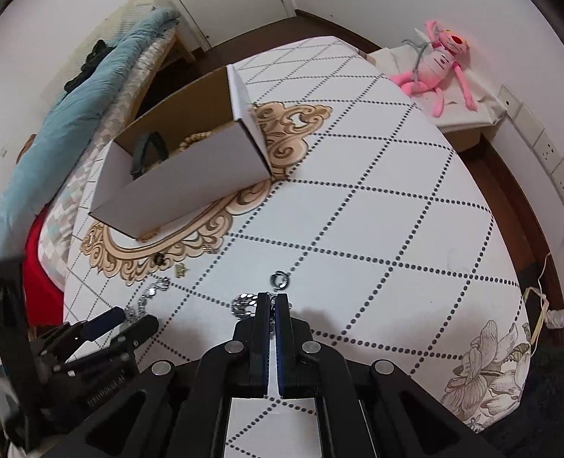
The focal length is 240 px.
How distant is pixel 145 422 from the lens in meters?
0.038

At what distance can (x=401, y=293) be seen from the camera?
0.452ft

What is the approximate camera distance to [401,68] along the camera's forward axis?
554 millimetres

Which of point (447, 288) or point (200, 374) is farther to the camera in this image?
point (447, 288)

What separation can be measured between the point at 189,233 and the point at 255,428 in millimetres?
179

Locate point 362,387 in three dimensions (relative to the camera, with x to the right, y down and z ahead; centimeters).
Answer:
(2.8, 5.3, 6.2)

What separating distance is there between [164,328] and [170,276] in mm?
49

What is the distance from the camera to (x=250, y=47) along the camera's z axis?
135.8 cm

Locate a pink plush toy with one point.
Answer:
[441,61]

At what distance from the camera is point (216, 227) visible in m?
0.202

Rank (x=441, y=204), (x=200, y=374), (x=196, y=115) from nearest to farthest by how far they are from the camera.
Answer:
(x=200, y=374) < (x=441, y=204) < (x=196, y=115)

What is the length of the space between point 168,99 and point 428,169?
269mm

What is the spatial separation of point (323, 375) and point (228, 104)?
0.887ft

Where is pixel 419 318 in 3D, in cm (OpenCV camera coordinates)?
(9.1, 5.7, 12.7)

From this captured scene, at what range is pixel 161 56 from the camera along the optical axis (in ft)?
3.136

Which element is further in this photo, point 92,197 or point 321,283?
point 92,197

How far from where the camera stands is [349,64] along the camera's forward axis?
251mm

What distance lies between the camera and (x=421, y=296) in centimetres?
13.2
